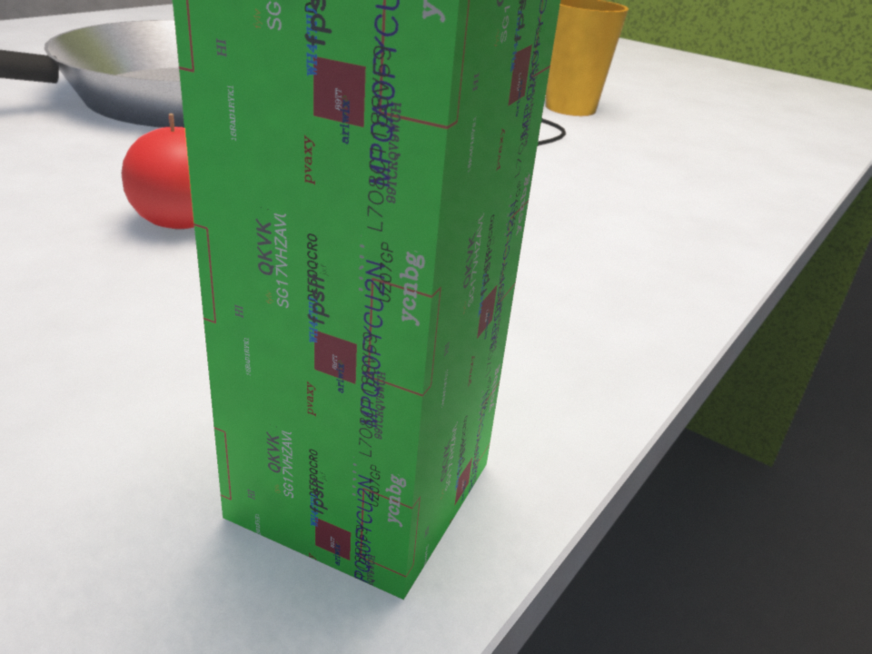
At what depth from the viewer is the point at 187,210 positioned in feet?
1.437

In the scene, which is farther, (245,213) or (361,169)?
(245,213)

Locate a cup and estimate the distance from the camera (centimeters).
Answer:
[582,54], 71.5 centimeters

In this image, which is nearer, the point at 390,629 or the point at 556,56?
the point at 390,629

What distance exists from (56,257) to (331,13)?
1.065 feet

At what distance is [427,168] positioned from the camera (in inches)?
6.65

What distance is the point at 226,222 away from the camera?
20.3 cm

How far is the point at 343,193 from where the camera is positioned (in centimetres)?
18.2

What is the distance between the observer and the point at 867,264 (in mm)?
1999

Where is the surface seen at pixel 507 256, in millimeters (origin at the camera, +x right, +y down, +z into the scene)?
(23, -23, 240)

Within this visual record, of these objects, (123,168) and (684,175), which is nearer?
(123,168)

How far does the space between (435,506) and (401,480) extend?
0.034 meters

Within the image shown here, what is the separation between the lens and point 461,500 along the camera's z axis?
0.926 feet

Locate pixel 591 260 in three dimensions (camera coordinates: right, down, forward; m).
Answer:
(0.099, -0.043, 0.476)

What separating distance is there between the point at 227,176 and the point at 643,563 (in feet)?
3.310

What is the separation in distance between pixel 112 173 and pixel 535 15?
1.385 feet

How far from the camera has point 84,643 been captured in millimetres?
225

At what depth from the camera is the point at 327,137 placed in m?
0.177
